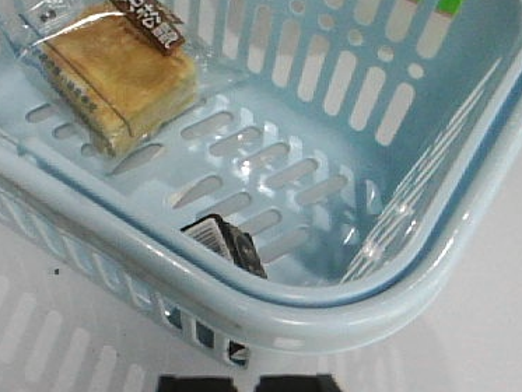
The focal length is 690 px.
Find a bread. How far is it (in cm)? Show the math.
Position in the image: (121, 84)
Edge pixels: (80, 17), (160, 123)
Size in the image = sqrt((160 - 80)^2 + (123 - 17)^2) = 133 px
True size ≈ 7.8 cm
Depth = focal length * true size / size in the image = 690 * 7.8 / 133 = 40.5 cm
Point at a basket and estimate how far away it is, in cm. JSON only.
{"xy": [400, 48], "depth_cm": 37.0}
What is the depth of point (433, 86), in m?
0.372
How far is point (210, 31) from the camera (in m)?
0.445
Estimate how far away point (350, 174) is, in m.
0.447
